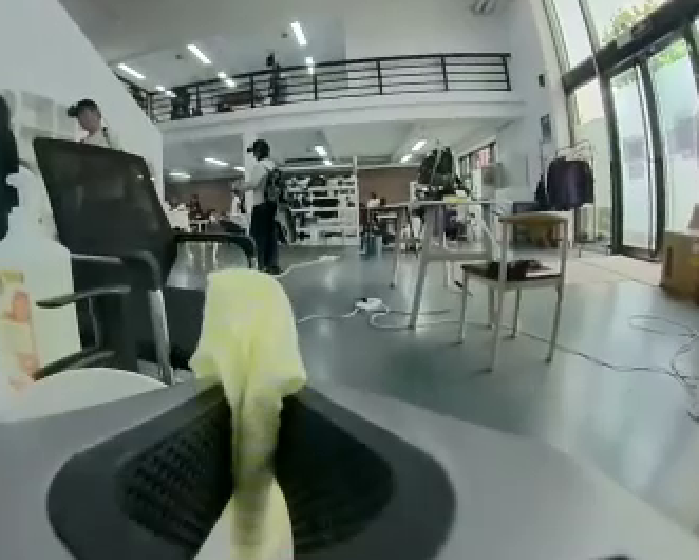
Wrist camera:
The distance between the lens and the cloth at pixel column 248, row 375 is 0.10m.
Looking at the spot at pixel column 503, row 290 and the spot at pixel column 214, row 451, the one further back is the spot at pixel column 503, row 290.
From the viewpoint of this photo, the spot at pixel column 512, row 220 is 1.31m away.
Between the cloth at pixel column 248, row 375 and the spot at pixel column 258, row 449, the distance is 0.03m.
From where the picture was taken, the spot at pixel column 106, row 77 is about 2.46m away.
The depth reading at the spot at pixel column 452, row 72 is 5.17m.
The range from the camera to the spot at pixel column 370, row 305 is 2.33m.
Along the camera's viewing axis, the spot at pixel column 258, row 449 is 0.10m out.
